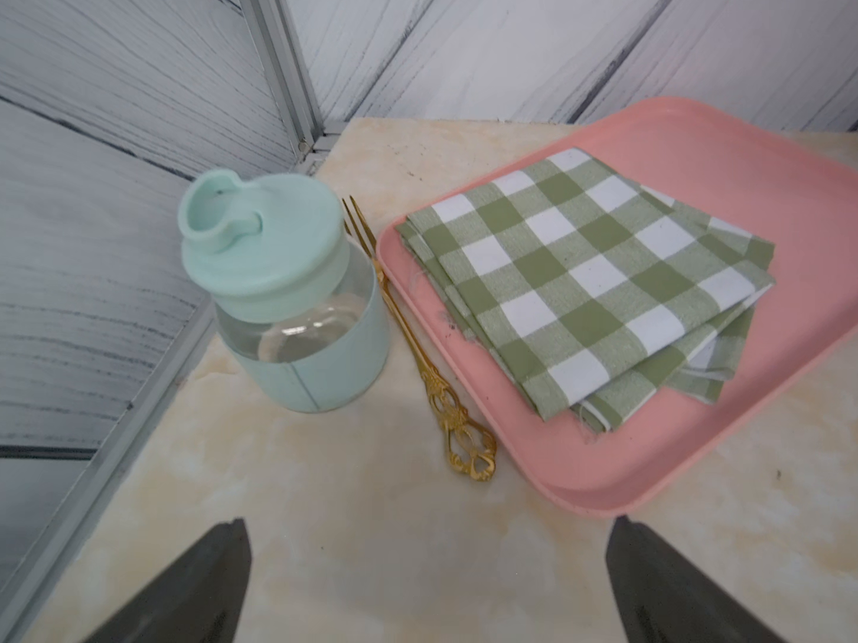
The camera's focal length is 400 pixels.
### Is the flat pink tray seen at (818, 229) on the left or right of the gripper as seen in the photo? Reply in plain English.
Confirmed: right.

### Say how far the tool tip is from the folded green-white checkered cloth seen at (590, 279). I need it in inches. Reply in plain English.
Close to 7.2 inches.

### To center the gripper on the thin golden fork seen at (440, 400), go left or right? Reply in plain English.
Right.

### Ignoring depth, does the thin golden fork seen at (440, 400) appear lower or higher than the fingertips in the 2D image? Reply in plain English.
The thin golden fork seen at (440, 400) is higher in the 2D image.

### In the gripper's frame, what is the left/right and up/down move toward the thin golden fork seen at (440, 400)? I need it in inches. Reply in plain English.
It's 0.5 inches right and 1.8 inches down in the gripper's frame.

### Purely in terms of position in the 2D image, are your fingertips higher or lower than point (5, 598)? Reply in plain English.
In the 2D image, the fingertips appear higher than point (5, 598).

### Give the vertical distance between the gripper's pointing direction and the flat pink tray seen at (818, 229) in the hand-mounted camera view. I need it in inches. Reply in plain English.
I'd say 0.7 inches up.

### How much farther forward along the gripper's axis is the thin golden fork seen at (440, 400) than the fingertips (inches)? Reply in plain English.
Approx. 4.1 inches.

